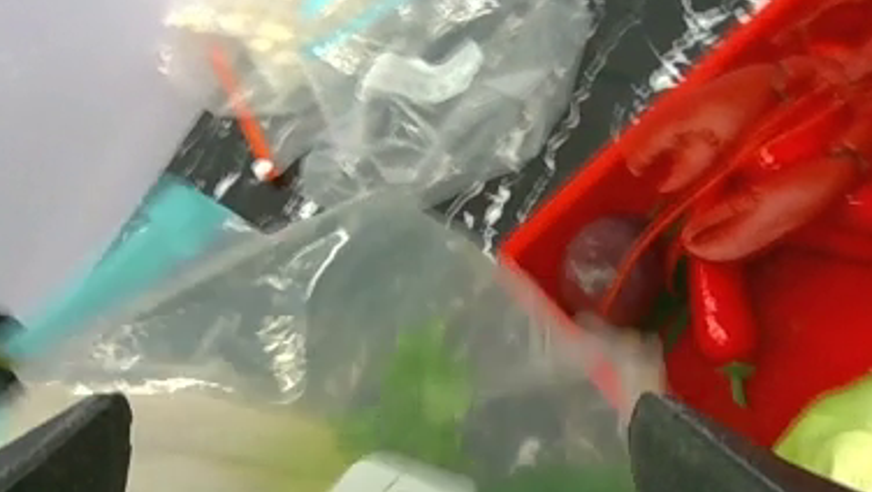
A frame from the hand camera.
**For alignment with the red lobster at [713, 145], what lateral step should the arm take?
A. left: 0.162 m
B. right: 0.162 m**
B.

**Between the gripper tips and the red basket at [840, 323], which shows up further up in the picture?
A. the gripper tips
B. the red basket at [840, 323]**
B.

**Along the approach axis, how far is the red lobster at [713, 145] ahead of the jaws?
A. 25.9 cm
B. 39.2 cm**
A.

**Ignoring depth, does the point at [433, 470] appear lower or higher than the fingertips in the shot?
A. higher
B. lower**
B.

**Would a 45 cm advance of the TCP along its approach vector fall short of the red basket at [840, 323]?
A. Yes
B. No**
B.

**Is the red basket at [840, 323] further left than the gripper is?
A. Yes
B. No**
B.

